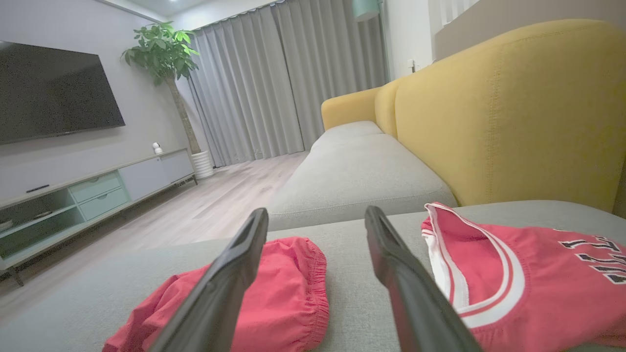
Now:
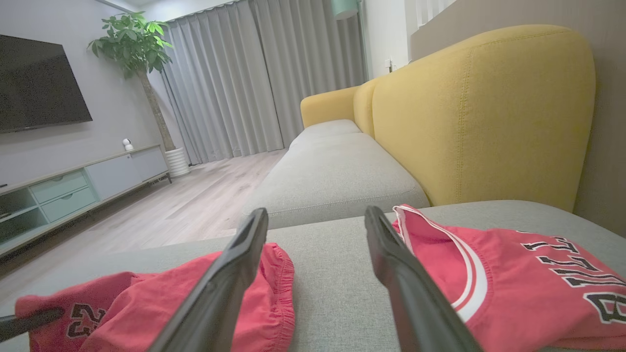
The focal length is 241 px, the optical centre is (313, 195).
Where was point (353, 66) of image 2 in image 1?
[374, 68]
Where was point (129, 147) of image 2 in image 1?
[158, 151]
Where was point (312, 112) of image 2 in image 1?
[333, 114]
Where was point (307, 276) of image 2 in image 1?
[339, 271]
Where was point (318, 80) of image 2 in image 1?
[339, 82]
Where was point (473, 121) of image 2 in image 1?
[504, 119]
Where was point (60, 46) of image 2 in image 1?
[97, 56]
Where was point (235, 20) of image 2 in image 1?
[258, 26]
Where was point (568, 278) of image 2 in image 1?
[610, 275]
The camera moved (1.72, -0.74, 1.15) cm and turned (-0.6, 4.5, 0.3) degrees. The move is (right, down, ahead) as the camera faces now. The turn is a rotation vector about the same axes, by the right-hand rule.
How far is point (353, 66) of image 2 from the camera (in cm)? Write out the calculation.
Match in image 1: (374, 68)
Lens distortion: small
Without the rotation = (374, 68) rotated by (0.6, -4.5, -0.3) degrees = (354, 67)
Shift in x = 354 - 353 = 1 px, too small to triangulate
Estimated depth ≈ 346.1 cm
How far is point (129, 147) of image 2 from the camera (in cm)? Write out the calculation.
Match in image 1: (158, 151)
Lens distortion: small
Without the rotation = (158, 151) rotated by (0.6, -4.5, -0.3) degrees = (129, 147)
Shift in x = 129 - 129 = 0 px, too small to triangulate
Estimated depth ≈ 284.1 cm
